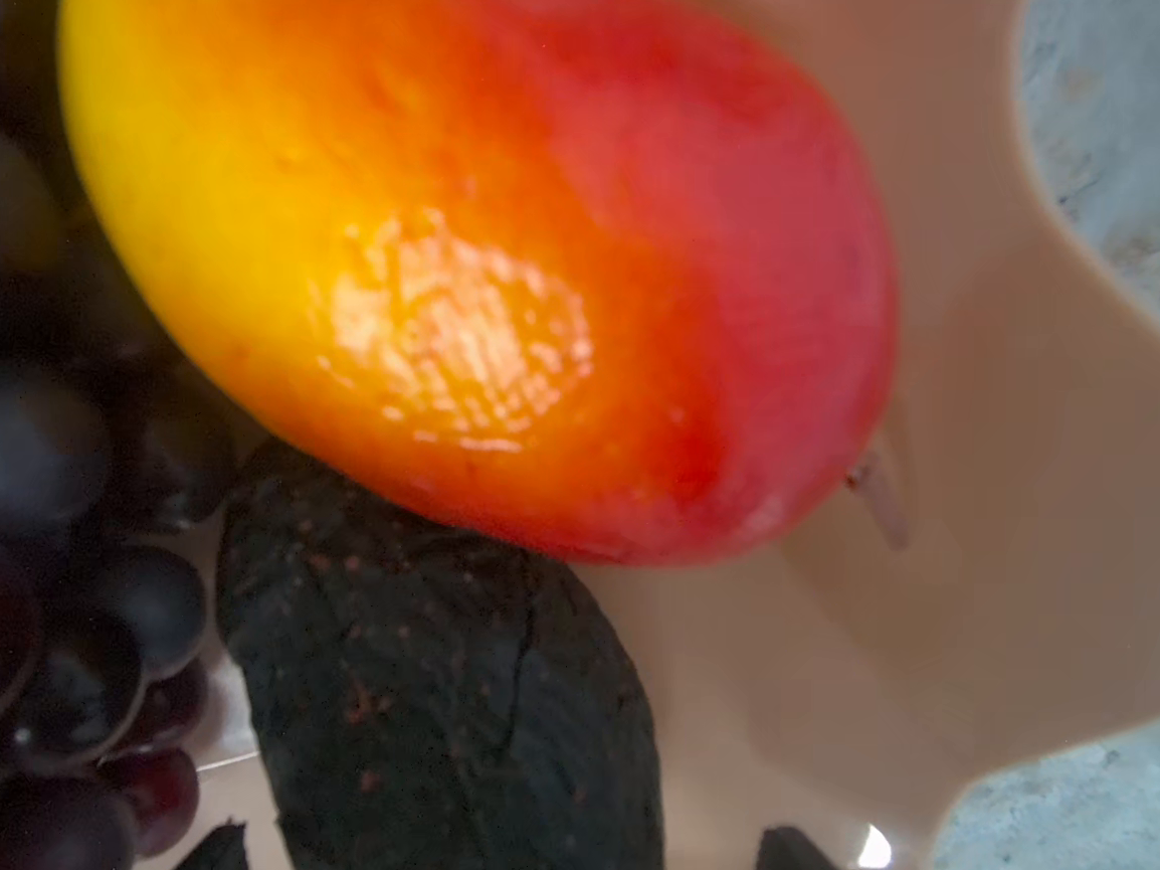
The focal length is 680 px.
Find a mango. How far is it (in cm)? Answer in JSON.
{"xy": [486, 208], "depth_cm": 5.2}
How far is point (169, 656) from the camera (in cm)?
8.9
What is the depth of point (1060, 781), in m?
0.18
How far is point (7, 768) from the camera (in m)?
0.08
